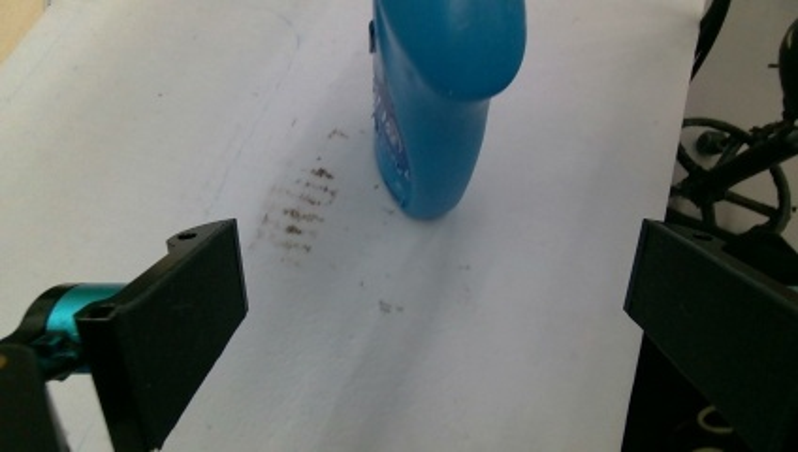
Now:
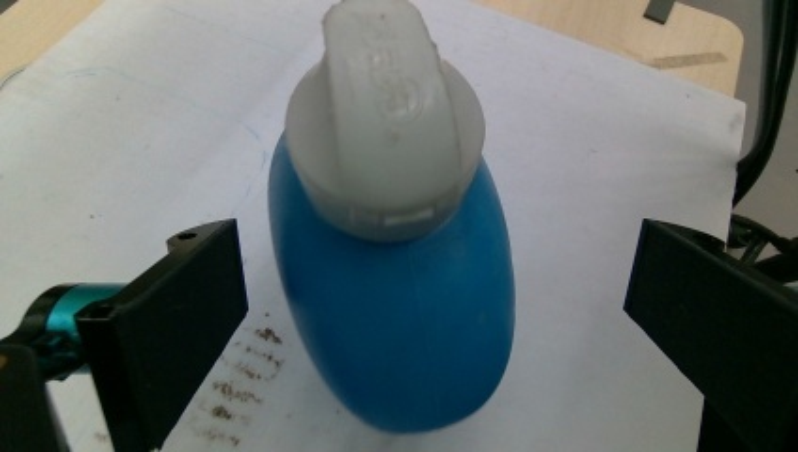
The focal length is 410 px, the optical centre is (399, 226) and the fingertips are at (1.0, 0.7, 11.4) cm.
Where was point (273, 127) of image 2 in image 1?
[305, 15]
